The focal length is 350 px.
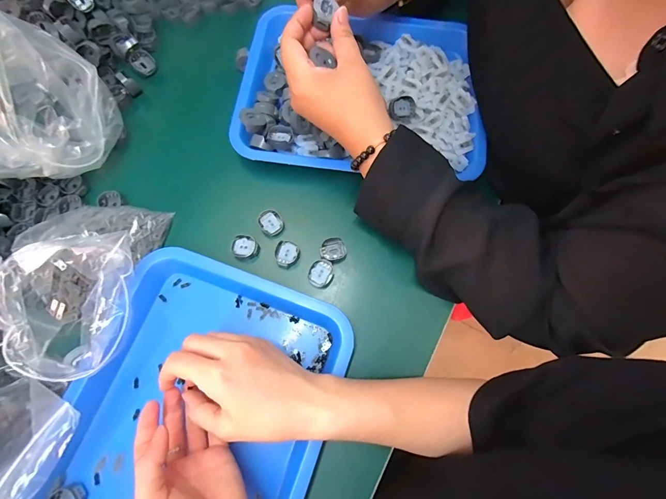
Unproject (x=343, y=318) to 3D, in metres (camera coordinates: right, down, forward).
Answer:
(0.010, 0.066, 0.330)

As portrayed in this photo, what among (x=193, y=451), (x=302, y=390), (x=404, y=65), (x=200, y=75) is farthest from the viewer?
(x=200, y=75)

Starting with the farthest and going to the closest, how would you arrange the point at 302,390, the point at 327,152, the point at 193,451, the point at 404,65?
1. the point at 404,65
2. the point at 327,152
3. the point at 193,451
4. the point at 302,390

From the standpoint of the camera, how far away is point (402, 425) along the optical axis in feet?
0.907

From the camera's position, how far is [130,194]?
1.295ft

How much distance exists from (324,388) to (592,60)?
31.9 centimetres

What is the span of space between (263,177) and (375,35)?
23.1 centimetres

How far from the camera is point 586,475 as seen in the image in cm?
18.2

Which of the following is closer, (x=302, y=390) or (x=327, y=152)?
(x=302, y=390)

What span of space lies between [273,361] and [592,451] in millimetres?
208

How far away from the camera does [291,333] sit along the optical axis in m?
0.348

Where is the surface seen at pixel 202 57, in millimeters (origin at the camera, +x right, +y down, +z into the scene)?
(-177, -260, 468)

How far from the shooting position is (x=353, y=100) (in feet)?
0.975

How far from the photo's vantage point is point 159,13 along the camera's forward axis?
466 millimetres

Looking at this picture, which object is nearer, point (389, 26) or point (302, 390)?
point (302, 390)

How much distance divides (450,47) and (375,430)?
44.6 cm

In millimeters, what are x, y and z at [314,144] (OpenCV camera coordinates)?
(-21, -120, 398)

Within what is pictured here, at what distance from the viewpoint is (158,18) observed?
46.4 centimetres

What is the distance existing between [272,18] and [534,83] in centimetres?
31.3

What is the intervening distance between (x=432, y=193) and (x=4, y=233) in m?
0.445

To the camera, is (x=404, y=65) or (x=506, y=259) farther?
(x=404, y=65)

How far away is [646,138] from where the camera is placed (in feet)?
0.735

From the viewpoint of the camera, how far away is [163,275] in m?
0.356
